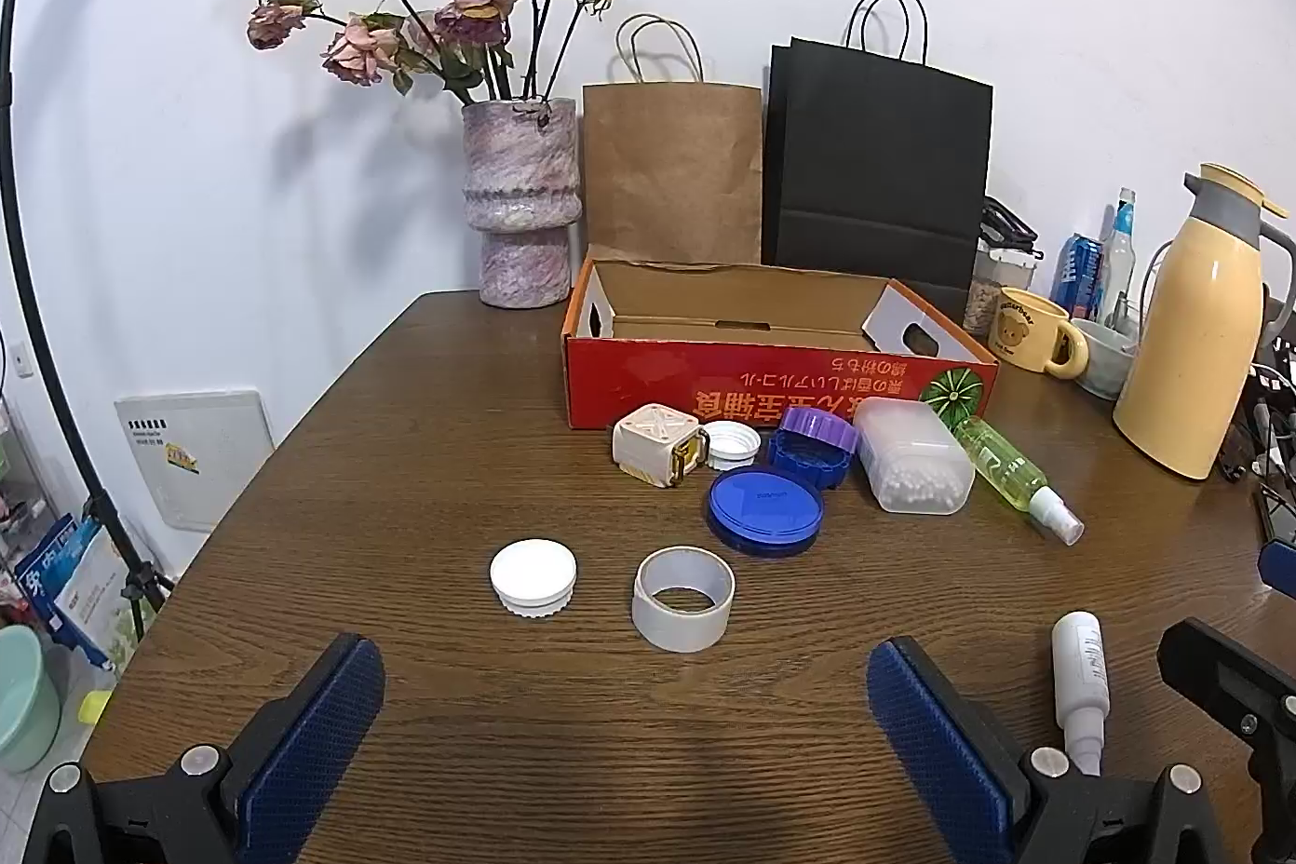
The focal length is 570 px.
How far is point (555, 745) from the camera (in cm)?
20.5
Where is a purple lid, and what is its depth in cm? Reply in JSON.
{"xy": [801, 420], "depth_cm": 34.8}
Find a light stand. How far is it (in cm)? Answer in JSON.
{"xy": [143, 584], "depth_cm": 59.0}
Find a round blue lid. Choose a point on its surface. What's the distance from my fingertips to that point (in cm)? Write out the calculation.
Where the fingertips would meet: pixel (621, 620), depth: about 13.1 cm
Round blue lid: pixel (759, 504), depth: about 31.0 cm
Ahead = object depth - fingertip depth = 31.0 - 13.1 = 17.9 cm
Right of the fingertips: about 7.6 cm
Down from the fingertips: about -1.7 cm
Distance = sqrt(ahead^2 + right^2 + down^2) = sqrt(17.9^2 + 7.6^2 + (-1.7)^2) = 19.5 cm
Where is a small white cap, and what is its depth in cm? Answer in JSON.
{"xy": [1048, 507], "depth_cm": 29.6}
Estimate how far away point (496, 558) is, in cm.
26.9
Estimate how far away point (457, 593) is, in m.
0.272
